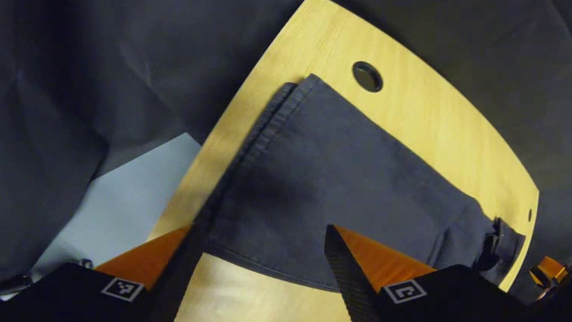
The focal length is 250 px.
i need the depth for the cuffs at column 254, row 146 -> around 0.226 m
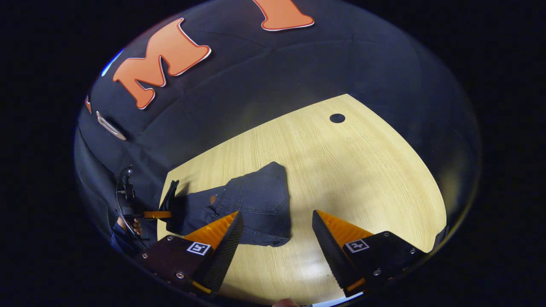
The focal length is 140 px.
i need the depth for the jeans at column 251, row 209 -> around 0.291 m
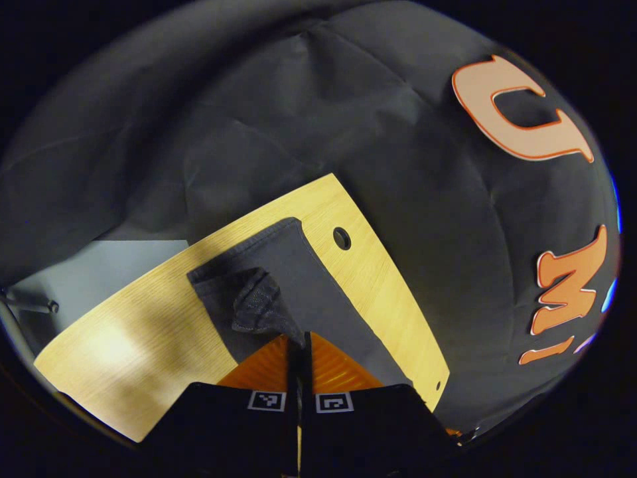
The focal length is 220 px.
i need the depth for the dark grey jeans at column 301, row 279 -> around 0.362 m
